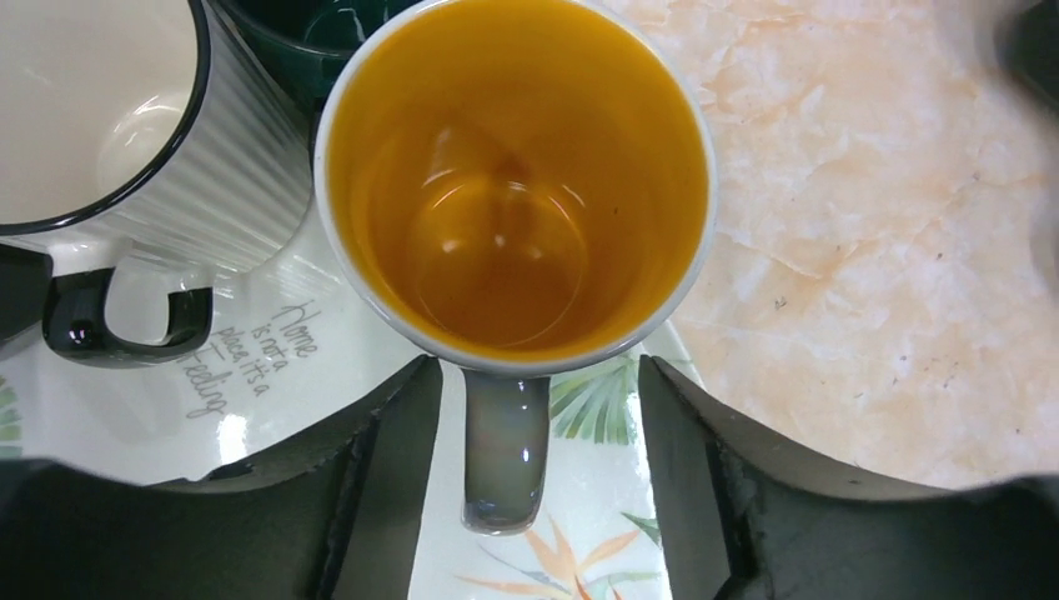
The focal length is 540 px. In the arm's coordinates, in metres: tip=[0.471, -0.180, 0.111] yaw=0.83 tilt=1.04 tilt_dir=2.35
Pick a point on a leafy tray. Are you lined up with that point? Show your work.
Leafy tray: pixel (587, 550)
Going straight down, the gripper lands at: (538, 370)
Error right in the image ~ 0.030 m
Error up in the image ~ -0.073 m
Image right, in the arm's axes = (cos(yaw), sin(yaw)) = (cos(0.83), sin(0.83)) = (0.675, 0.738)
Image up, in the arm's axes = (-sin(yaw), cos(yaw)) = (-0.738, 0.675)
Move = error right * image right + error up * image up = 0.030 * (0.675, 0.738) + (-0.073) * (-0.738, 0.675) = (0.074, -0.027) m
Target = tip + move = (0.471, -0.180) + (0.074, -0.027) = (0.545, -0.207) m
Distance to move = sqrt(0.074**2 + (-0.027)**2) = 0.079 m
Lined up (within 0.02 m)? 0.079 >= 0.02, so no
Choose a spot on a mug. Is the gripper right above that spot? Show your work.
Mug: pixel (512, 188)
Going straight down, the gripper lands at: (538, 370)
Error right in the image ~ -0.007 m
Error up in the image ~ 0.060 m
Image right, in the arm's axes = (cos(yaw), sin(yaw)) = (cos(0.83), sin(0.83)) = (0.675, 0.738)
Image up, in the arm's axes = (-sin(yaw), cos(yaw)) = (-0.738, 0.675)
Move = error right * image right + error up * image up = -0.007 * (0.675, 0.738) + 0.060 * (-0.738, 0.675) = (-0.049, 0.035) m
Target = tip + move = (0.471, -0.180) + (-0.049, 0.035) = (0.422, -0.145) m
Distance to move = sqrt((-0.049)**2 + 0.035**2) = 0.060 m
Lined up (within 0.02 m)? 0.060 >= 0.02, so no
